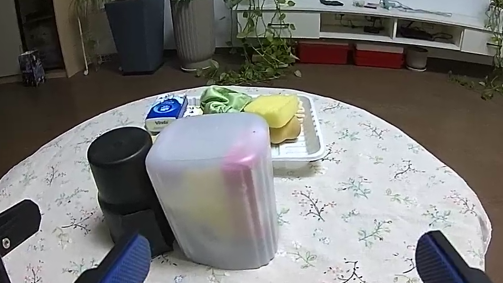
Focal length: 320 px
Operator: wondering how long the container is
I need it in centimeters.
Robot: about 14.8 centimetres
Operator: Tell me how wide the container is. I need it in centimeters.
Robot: about 10.1 centimetres
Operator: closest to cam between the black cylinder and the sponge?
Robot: the black cylinder
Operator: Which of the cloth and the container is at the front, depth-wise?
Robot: the container
